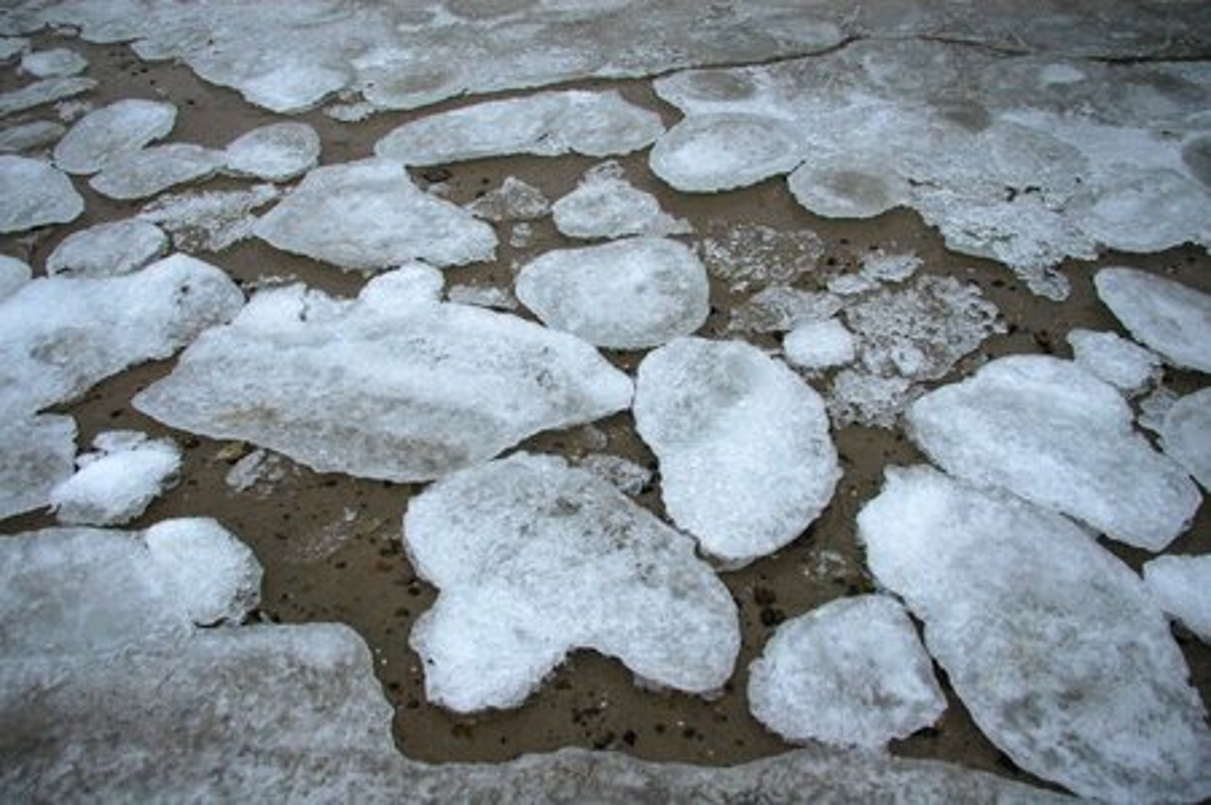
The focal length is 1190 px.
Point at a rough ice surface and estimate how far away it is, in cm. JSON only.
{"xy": [382, 379], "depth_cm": 266.8}
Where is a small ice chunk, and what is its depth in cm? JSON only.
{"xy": [546, 570], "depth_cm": 225.7}
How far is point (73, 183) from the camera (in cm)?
352.7
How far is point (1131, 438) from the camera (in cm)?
246.8
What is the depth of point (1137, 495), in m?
2.357
